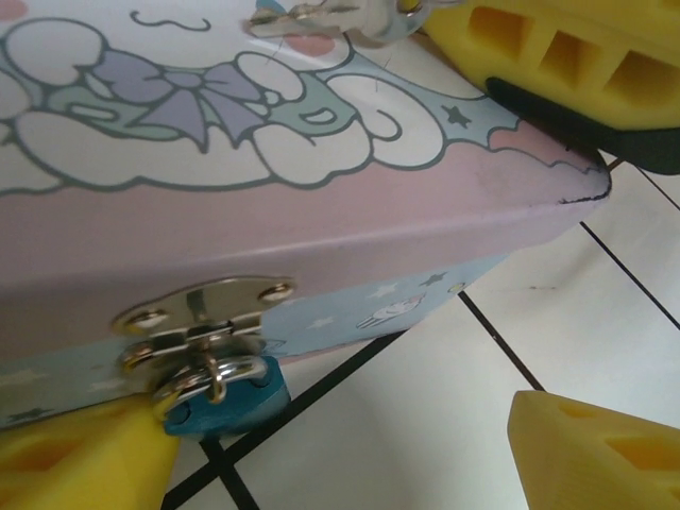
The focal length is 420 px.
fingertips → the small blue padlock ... 0.8 in
